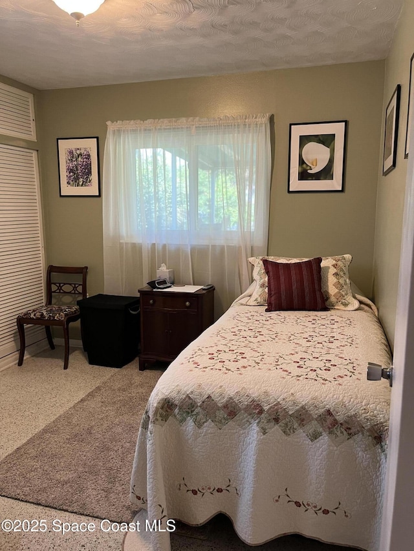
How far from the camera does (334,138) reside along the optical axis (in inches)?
130

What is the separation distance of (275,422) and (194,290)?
6.63 feet

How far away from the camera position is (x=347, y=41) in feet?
9.07

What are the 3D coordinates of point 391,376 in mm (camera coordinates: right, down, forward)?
(439, 243, 970)

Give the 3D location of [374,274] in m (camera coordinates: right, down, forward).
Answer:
(1.32, -0.01, 3.18)

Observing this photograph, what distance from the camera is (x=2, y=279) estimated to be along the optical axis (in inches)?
143

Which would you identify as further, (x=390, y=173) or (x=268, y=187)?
(x=268, y=187)

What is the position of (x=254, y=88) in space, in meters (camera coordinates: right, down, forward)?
(0.40, -1.59, 3.45)

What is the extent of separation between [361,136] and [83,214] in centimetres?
266

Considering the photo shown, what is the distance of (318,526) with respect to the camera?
1.52 metres

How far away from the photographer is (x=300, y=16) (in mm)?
2410

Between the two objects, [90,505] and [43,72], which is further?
[43,72]

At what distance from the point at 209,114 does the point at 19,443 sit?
2.93 m

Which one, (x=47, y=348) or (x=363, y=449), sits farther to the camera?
(x=47, y=348)

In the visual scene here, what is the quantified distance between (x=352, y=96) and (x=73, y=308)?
3.02m

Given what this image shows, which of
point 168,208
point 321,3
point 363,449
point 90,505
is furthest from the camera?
point 168,208

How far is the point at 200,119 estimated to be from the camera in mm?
3570

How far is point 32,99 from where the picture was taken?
3.94 metres

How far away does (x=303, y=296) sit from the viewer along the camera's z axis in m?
2.77

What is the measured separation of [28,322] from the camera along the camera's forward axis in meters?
3.62

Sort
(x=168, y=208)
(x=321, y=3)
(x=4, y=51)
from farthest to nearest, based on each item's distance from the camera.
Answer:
1. (x=168, y=208)
2. (x=4, y=51)
3. (x=321, y=3)

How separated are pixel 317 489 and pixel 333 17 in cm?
253

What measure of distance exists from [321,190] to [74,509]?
2.83 metres
